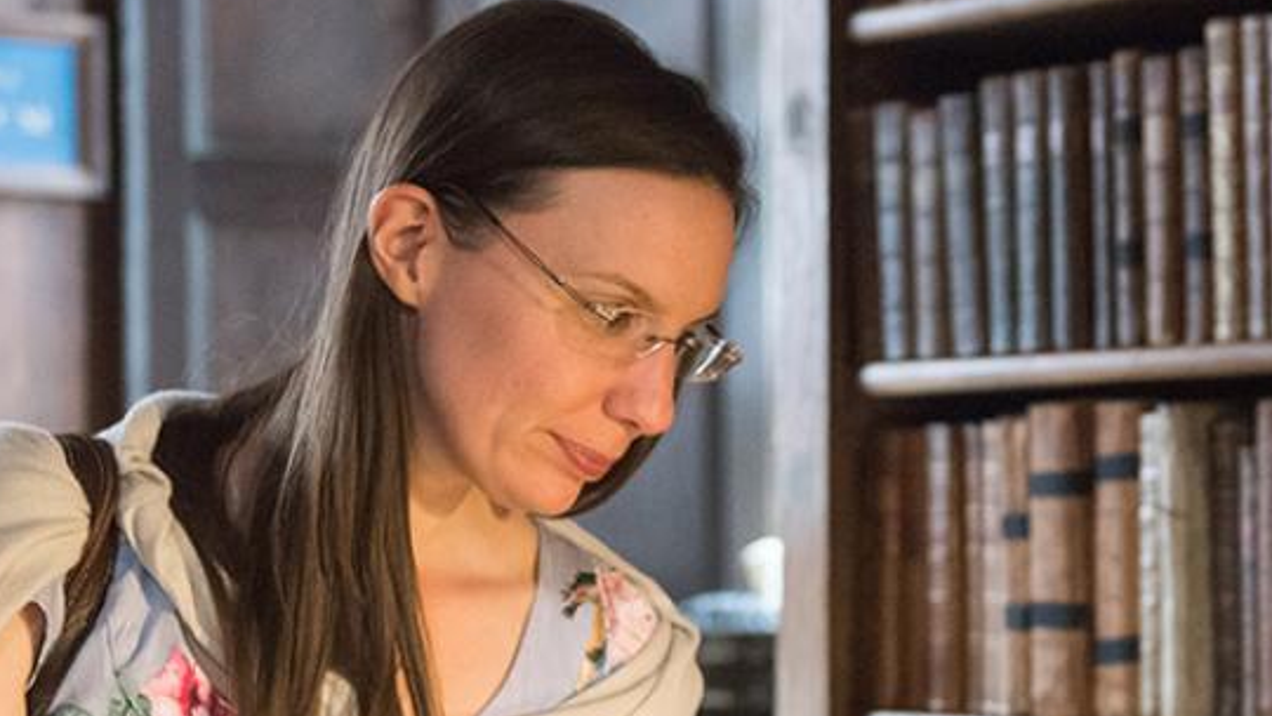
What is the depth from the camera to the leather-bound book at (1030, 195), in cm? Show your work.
Edge pixels: (1025, 71), (1027, 352)
True span across the line of sight ≈ 29.8 cm
Span in the image = √((1027 - 1025)² + (352 - 71)²) = 281 px
Focal length ≈ 2750 px
Depth = focal length · true span / span in the image = 2750 · 29.8 / 281 = 291.6 cm
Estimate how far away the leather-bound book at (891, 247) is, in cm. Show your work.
Edge pixels: (886, 102), (892, 361)
True span across the line of sight ≈ 28.6 cm
Span in the image = √((892 - 886)² + (361 - 102)²) = 259 px
Depth = focal length · true span / span in the image = 2750 · 28.6 / 259 = 303.7 cm
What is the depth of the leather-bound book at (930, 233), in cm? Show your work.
Edge pixels: (924, 108), (930, 359)
True span across the line of sight ≈ 27.5 cm
Span in the image = √((930 - 924)² + (359 - 108)²) = 251 px
Depth = focal length · true span / span in the image = 2750 · 27.5 / 251 = 301.3 cm
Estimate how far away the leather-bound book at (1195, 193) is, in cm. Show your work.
Edge pixels: (1194, 48), (1197, 342)
True span across the line of sight ≈ 30.0 cm
Span in the image = √((1197 - 1194)² + (342 - 48)²) = 294 px
Depth = focal length · true span / span in the image = 2750 · 30.0 / 294 = 280.6 cm
